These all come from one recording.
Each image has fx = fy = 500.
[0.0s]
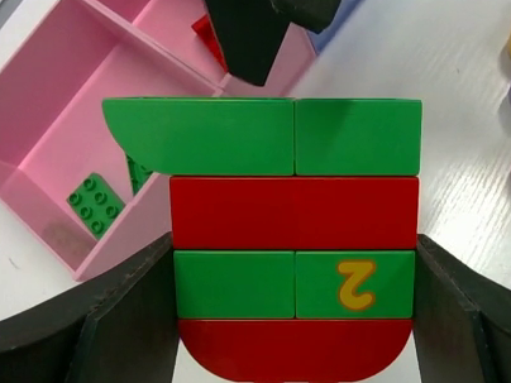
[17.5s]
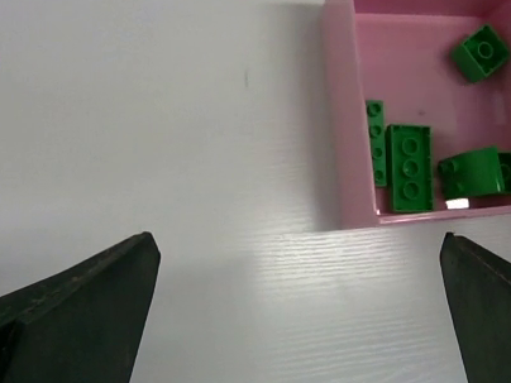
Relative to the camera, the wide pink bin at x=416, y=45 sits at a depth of 14.6 in.
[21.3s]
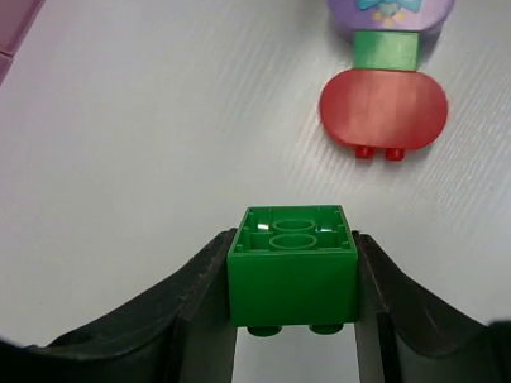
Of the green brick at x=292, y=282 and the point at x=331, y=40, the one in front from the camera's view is the green brick at x=292, y=282.
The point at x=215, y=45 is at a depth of 11.2 in.
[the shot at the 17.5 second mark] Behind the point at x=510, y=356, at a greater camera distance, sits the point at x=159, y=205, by 9.5 in.
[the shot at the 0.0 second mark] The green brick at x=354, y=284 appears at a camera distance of 5.0 in.
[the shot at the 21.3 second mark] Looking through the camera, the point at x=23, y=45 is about 12.0 in away.
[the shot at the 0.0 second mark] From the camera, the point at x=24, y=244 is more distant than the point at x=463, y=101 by 3.8 in.
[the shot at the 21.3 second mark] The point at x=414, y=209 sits 10.2 in from the camera.
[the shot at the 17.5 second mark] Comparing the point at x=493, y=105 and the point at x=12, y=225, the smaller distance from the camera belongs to the point at x=12, y=225.
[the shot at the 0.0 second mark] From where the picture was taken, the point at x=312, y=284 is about 5.1 in away.
